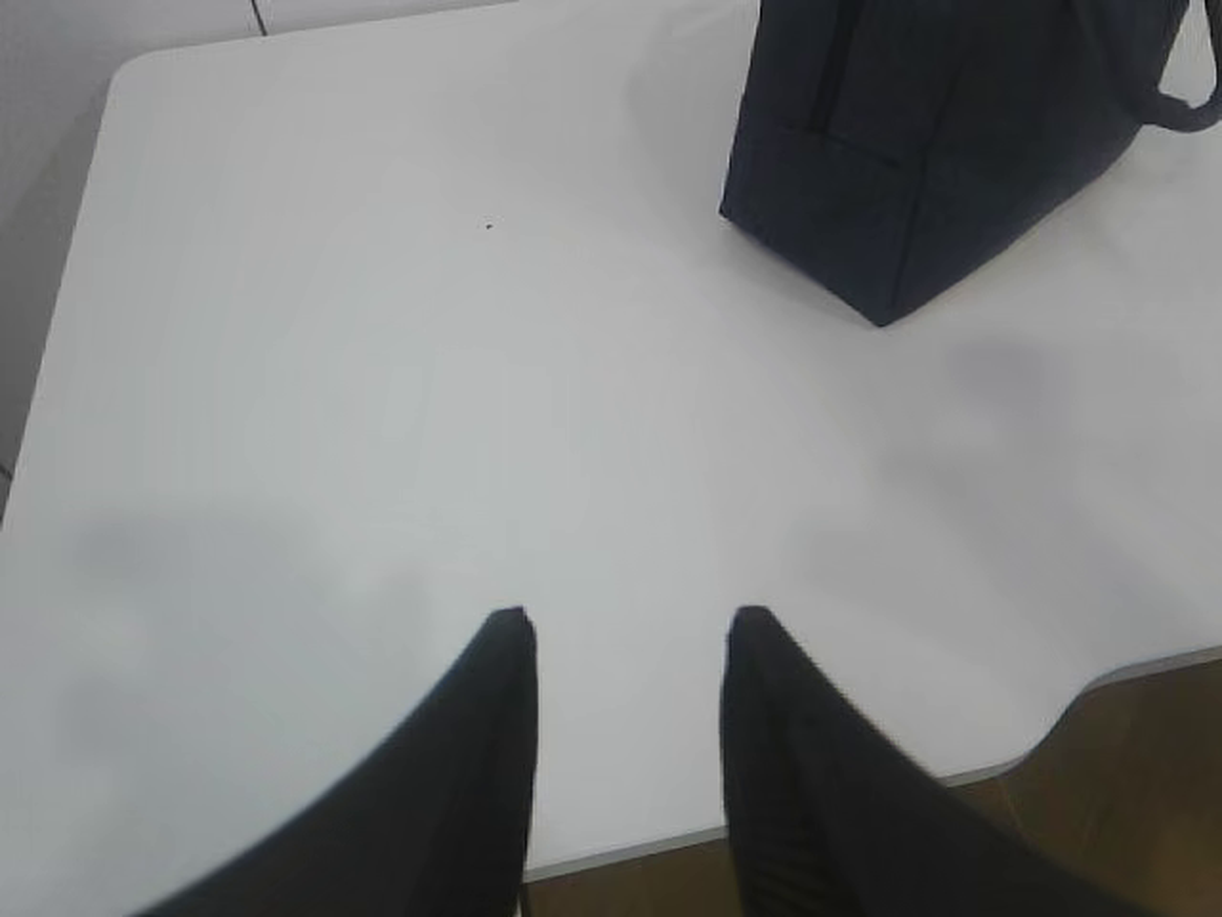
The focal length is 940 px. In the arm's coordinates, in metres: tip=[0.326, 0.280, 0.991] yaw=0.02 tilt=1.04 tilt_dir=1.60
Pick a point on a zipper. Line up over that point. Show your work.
Zipper: at (837, 39)
Spot straight below the gripper: below the picture
Gap right in the picture ~ 0.092 m
Gap up in the picture ~ 0.343 m
Picture right, in the arm's axes = (cos(yaw), sin(yaw)) = (cos(0.02), sin(0.02)) = (1.000, 0.020)
Picture up, in the arm's axes = (-sin(yaw), cos(yaw)) = (-0.020, 1.000)
Move = gap right * picture right + gap up * picture up = 0.092 * (1.000, 0.020) + 0.343 * (-0.020, 1.000) = (0.085, 0.345) m
Goal = tip + move = (0.326, 0.280) + (0.085, 0.345) = (0.411, 0.625) m
Length of the move = sqrt(0.085**2 + 0.345**2) = 0.355 m
Lined up before moving (within 0.02 m)? 0.355 >= 0.02, so no
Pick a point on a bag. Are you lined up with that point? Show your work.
Bag: at (913, 132)
Spot straight below the gripper: below the picture
Gap right in the picture ~ 0.127 m
Gap up in the picture ~ 0.318 m
Picture right, in the arm's axes = (cos(yaw), sin(yaw)) = (cos(0.02), sin(0.02)) = (1.000, 0.020)
Picture up, in the arm's axes = (-sin(yaw), cos(yaw)) = (-0.020, 1.000)
Move = gap right * picture right + gap up * picture up = 0.127 * (1.000, 0.020) + 0.318 * (-0.020, 1.000) = (0.121, 0.321) m
Goal = tip + move = (0.326, 0.280) + (0.121, 0.321) = (0.447, 0.601) m
Length of the move = sqrt(0.121**2 + 0.321**2) = 0.343 m
Lined up (within 0.02 m)? 0.343 >= 0.02, so no
